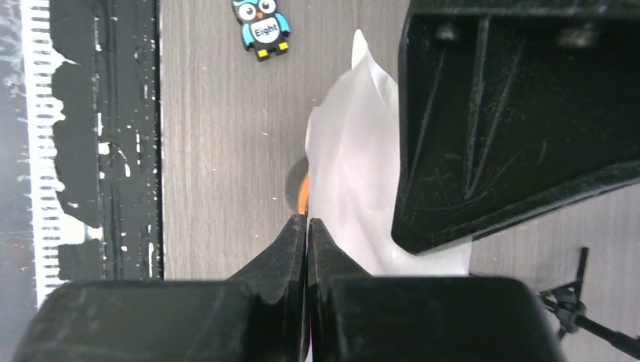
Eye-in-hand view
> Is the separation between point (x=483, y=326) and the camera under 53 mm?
Yes
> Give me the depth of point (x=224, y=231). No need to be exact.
~16 in
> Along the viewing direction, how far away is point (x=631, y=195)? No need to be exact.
~20 in
